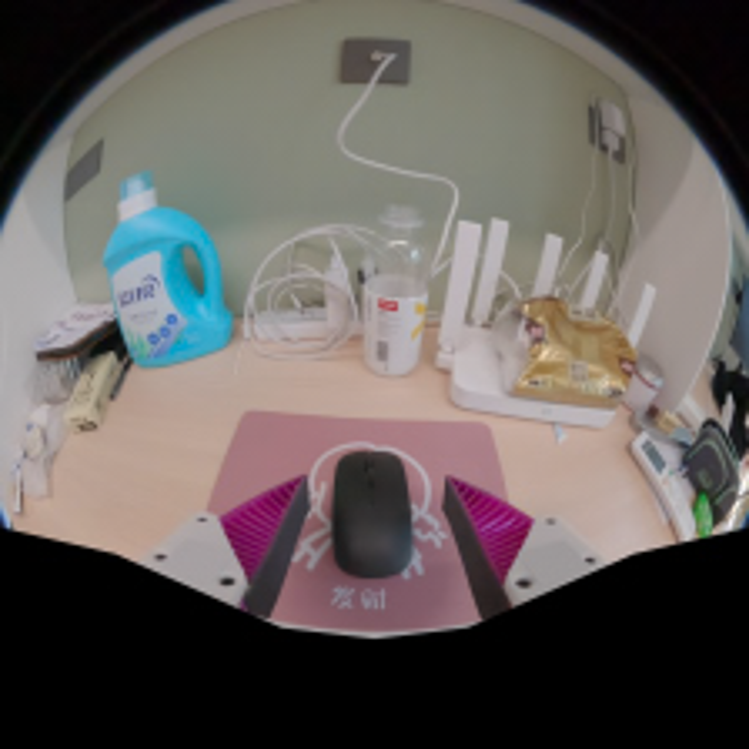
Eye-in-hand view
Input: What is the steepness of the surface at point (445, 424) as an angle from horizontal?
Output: 0°.
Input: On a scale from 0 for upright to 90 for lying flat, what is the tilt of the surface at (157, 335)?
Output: 2°.
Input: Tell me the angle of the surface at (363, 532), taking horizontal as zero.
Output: 5°.
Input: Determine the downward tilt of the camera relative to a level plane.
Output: 41°.
